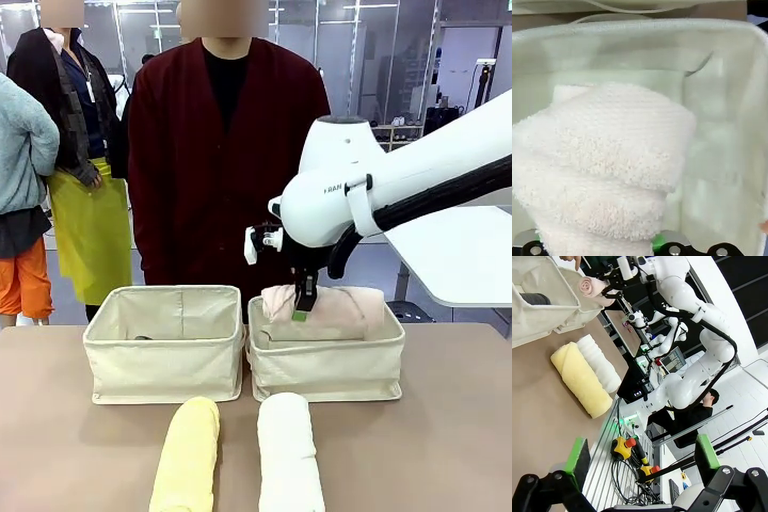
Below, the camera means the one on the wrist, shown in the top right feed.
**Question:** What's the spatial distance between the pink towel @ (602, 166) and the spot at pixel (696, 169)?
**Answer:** 0.248 m

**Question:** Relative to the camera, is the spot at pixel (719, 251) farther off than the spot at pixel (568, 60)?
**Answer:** no

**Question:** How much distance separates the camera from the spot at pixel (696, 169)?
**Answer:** 0.331 m

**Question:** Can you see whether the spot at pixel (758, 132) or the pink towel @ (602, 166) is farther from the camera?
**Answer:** the spot at pixel (758, 132)

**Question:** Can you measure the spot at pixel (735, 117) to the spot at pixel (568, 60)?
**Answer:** 0.159 m

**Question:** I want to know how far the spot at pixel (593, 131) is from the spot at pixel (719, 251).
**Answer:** 0.064 m

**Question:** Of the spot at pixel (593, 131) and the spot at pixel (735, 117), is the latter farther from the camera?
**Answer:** yes

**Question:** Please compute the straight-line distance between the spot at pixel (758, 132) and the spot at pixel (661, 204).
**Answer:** 0.176 m

